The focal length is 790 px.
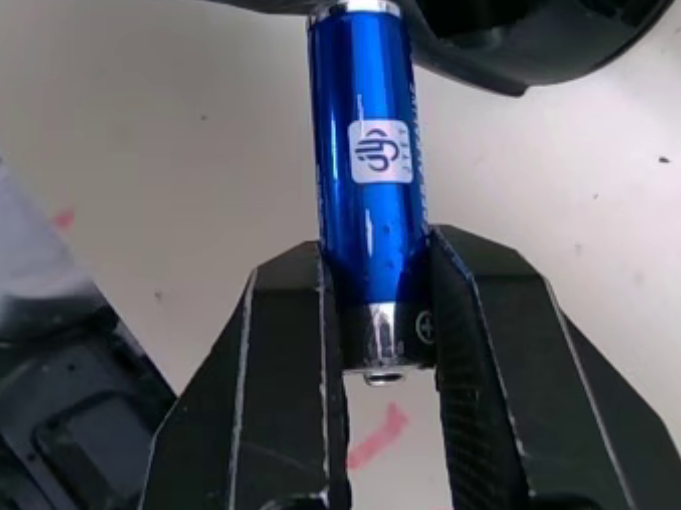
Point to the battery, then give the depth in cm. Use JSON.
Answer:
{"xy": [364, 167], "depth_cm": 9.4}

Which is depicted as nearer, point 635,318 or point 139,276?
point 635,318

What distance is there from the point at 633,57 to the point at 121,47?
109 millimetres

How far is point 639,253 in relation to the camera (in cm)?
13.7

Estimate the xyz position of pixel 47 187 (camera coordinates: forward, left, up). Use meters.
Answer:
(0.193, 0.073, 0.017)

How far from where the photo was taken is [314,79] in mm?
101

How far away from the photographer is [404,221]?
9.5cm

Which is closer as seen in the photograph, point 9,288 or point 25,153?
point 25,153

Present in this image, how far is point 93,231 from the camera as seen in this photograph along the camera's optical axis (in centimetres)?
18.9

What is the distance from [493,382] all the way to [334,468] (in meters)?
0.016

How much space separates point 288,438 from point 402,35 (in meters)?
0.064

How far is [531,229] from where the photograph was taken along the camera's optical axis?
0.144m

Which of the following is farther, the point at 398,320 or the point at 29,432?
the point at 29,432

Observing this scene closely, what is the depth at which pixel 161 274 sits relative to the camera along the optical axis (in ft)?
0.597

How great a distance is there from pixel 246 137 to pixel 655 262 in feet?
0.272

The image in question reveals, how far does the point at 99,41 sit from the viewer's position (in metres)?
0.177

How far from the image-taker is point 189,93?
6.66 inches

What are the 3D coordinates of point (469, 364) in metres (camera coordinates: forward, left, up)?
(0.076, -0.012, -0.010)
